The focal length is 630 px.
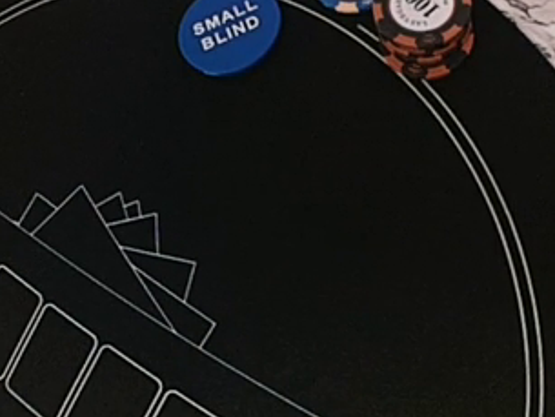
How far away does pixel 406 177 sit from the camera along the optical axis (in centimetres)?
23.8

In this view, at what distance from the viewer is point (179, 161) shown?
0.27 m

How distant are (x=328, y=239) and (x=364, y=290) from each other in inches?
0.96

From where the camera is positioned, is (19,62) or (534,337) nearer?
(534,337)

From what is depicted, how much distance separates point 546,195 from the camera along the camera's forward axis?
22.1 cm

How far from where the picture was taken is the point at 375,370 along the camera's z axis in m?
0.22

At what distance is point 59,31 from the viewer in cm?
30.8

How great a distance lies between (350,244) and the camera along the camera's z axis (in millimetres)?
237

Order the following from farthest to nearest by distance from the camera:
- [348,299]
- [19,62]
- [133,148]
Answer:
1. [19,62]
2. [133,148]
3. [348,299]

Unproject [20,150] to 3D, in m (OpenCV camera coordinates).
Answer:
(-0.127, -0.027, 0.294)

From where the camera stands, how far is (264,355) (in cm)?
23.4

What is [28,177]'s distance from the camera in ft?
0.94

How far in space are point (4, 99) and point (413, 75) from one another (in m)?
0.21

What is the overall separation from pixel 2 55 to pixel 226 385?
0.706 feet

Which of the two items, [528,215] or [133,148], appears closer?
[528,215]

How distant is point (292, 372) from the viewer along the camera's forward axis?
0.755 ft

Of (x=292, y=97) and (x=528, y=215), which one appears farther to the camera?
(x=292, y=97)

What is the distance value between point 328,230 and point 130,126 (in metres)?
0.10

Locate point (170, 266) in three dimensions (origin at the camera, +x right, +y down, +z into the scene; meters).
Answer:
(-0.044, 0.024, 0.255)

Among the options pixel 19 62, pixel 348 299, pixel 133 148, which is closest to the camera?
pixel 348 299

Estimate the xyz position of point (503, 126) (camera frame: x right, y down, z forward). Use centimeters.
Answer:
(8.8, -3.1, 23.2)

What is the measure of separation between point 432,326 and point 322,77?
111 mm

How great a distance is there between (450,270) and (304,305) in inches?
2.20
